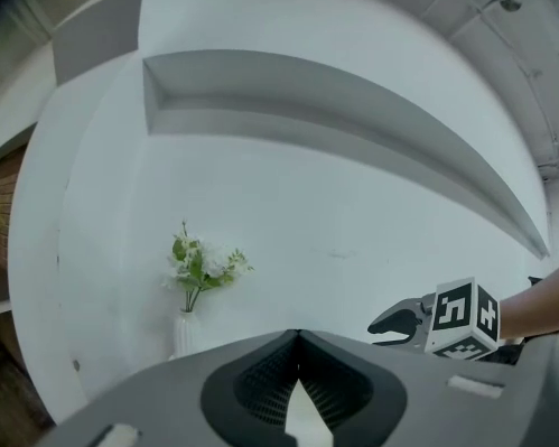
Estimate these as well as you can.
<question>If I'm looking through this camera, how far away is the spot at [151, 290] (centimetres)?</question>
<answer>Looks like 36.1 centimetres.</answer>
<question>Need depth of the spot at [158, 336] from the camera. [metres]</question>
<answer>Approximately 0.342 metres.</answer>
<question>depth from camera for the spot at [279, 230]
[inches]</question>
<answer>Depth: 16.4 inches.</answer>
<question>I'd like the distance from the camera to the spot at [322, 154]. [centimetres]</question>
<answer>That's 45.7 centimetres.</answer>
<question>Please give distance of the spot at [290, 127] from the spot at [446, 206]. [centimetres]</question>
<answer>About 65.5 centimetres.</answer>
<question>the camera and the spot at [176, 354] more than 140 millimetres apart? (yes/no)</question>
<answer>yes</answer>
